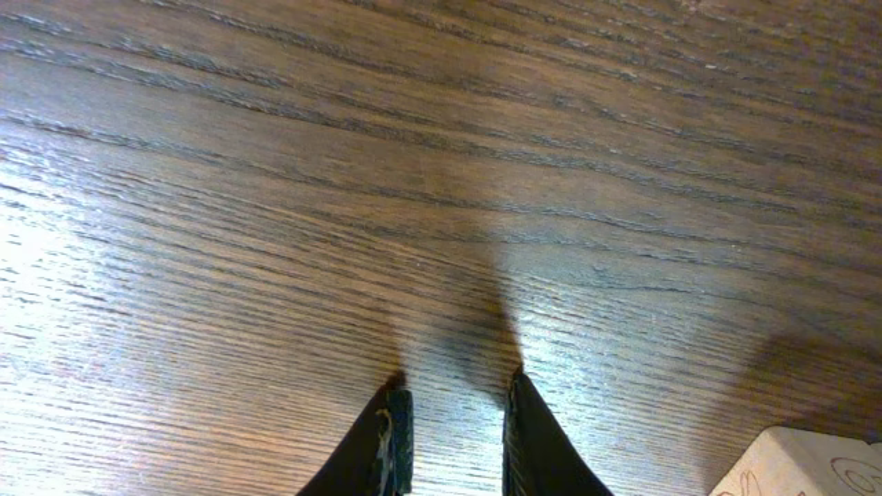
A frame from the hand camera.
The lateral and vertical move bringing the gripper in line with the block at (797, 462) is 80 millimetres to the right and 13 millimetres down.
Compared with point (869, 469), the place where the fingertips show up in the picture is higher.
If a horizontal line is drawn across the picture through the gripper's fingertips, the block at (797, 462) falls below it.
